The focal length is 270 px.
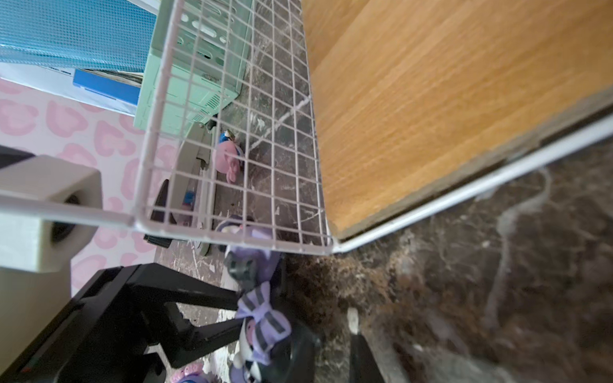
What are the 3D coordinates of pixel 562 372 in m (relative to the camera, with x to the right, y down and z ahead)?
(0.061, 0.041, 0.058)

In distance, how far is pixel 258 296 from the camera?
0.128m

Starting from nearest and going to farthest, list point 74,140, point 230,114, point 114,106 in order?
point 230,114, point 114,106, point 74,140

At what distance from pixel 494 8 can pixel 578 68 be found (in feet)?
0.104

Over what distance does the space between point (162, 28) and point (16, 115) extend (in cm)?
48.9

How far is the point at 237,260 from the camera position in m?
0.140

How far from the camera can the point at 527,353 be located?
6.4 centimetres

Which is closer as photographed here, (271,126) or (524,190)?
(524,190)

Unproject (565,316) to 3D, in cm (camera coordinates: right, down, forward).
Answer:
(6.3, 2.8, 5.9)

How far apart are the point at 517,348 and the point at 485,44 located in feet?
0.265

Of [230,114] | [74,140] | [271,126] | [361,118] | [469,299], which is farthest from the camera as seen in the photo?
[74,140]

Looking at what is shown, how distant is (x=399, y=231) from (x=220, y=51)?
29.4cm

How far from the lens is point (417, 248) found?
96mm

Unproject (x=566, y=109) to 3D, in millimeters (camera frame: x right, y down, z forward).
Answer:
(61, -18, 58)

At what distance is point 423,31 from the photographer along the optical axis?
3.81 inches

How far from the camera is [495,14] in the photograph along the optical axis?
7.6cm

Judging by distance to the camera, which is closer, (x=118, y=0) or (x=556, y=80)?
(x=556, y=80)

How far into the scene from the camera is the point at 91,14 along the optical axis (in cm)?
34.7

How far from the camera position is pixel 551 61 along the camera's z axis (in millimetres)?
62

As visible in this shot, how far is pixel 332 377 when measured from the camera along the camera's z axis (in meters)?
0.119

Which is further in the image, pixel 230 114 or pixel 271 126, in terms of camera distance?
pixel 230 114

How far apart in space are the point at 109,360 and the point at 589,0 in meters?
0.213

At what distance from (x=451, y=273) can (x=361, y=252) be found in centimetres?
4.2
